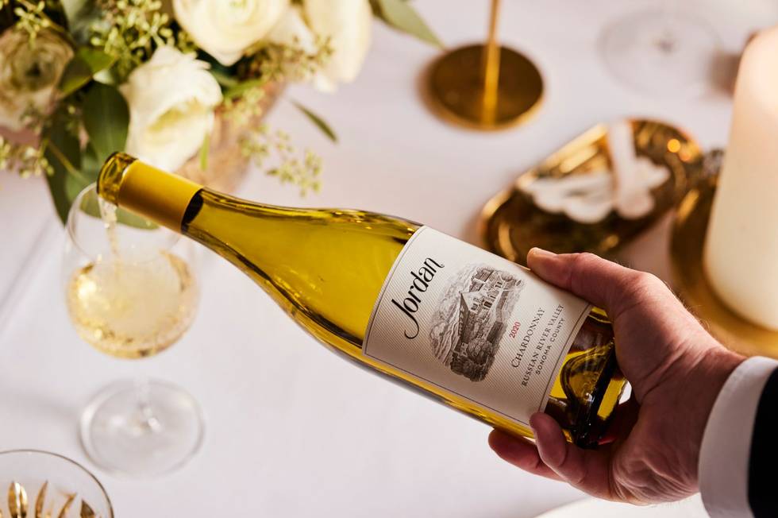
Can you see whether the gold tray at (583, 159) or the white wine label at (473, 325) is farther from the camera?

The gold tray is farther.

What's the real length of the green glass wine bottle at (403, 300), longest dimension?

Approximately 11.7 in.

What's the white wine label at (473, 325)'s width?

That'd be about 3.9 in.

